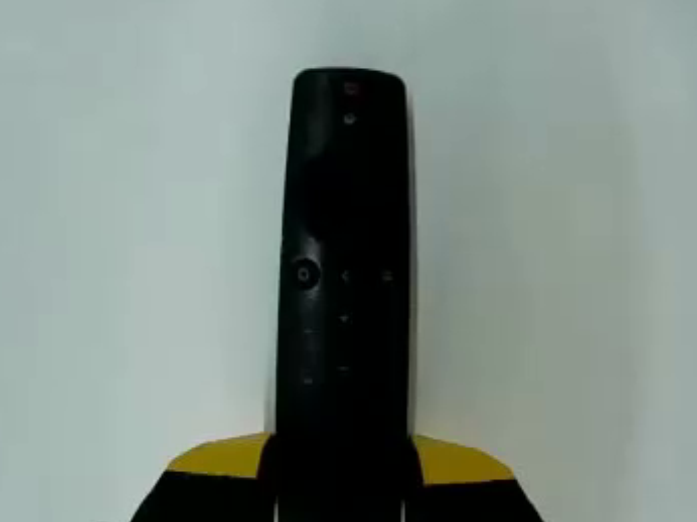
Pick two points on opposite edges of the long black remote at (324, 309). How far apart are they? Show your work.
Real span ≈ 3.4 cm
Endpoints: (278, 308), (407, 312)
Span in the image = sqrt((407 - 278)^2 + (312 - 308)^2) = 129 px
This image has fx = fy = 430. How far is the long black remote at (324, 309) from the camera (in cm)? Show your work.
Depth = focal length * real span / span in the image = 430 * 3.4 / 129 = 11.3 cm
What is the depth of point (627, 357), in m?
0.13
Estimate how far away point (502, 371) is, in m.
0.13
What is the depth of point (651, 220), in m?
0.14
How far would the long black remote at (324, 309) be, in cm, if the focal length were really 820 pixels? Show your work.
Depth = focal length * real span / span in the image = 820 * 3.4 / 129 = 21.6 cm
